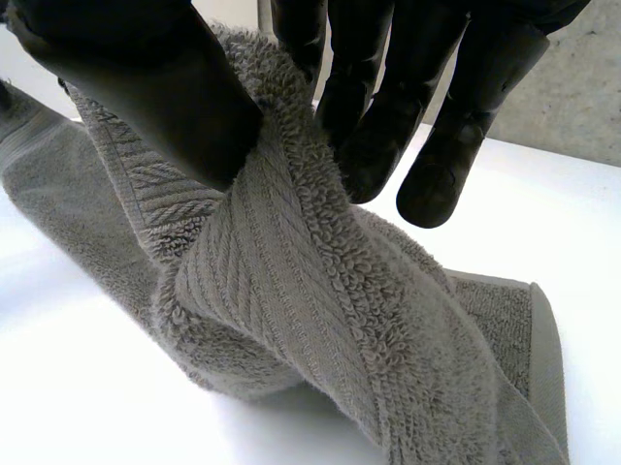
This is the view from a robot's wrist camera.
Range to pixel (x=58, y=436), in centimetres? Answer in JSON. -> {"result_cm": 19.9}
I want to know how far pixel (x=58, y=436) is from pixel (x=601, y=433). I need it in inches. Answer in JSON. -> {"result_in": 11.5}
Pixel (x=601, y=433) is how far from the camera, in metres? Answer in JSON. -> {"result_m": 0.209}
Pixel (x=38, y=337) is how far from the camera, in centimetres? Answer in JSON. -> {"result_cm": 25.1}
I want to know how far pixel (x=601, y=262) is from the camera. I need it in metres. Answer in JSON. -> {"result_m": 0.339}
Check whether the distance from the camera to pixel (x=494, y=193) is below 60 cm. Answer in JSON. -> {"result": true}
